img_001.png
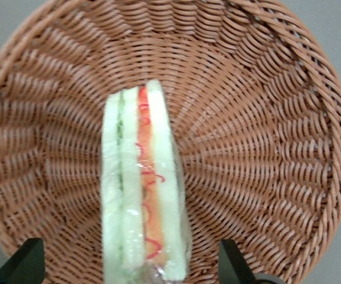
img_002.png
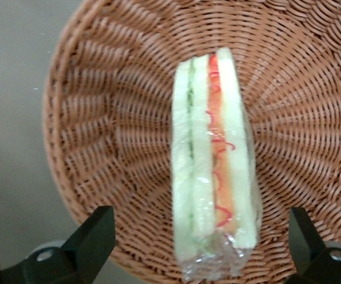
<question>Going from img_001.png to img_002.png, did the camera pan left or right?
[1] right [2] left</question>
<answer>2</answer>
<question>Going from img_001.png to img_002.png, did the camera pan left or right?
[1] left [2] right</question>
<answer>1</answer>
